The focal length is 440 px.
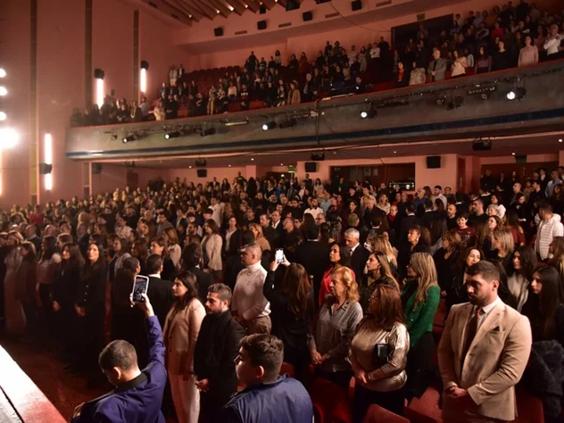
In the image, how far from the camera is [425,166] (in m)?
14.0

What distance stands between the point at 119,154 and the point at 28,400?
14877mm

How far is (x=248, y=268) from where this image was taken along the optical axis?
3.85 meters

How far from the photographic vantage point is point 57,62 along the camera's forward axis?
644 inches

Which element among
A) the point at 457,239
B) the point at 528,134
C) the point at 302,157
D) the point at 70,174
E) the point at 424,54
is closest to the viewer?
the point at 457,239

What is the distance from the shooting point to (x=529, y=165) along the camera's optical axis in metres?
14.0

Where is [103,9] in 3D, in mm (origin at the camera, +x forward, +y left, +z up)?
(17661, 7116, 8040)

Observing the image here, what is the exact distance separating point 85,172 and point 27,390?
1683 cm

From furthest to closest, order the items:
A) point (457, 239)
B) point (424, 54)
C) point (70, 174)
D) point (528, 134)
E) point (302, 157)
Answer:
point (70, 174) → point (302, 157) → point (424, 54) → point (528, 134) → point (457, 239)

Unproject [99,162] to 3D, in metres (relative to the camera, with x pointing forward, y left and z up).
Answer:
(17.72, 7.28, 1.94)

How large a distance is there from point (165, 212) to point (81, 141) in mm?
8962

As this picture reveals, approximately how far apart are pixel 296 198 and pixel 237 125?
3641mm

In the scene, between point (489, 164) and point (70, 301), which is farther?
point (489, 164)

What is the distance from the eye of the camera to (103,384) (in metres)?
4.62

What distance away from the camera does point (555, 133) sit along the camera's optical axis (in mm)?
9564

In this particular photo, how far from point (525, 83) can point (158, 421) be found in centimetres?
929

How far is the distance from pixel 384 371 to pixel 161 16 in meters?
20.8

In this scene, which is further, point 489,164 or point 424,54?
point 489,164

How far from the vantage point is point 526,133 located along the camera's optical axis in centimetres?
963

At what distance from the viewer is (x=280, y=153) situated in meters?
13.7

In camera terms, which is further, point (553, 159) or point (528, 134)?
point (553, 159)

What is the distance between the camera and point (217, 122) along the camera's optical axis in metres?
14.0

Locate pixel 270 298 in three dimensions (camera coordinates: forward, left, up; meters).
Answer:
(3.38, 0.09, -0.66)
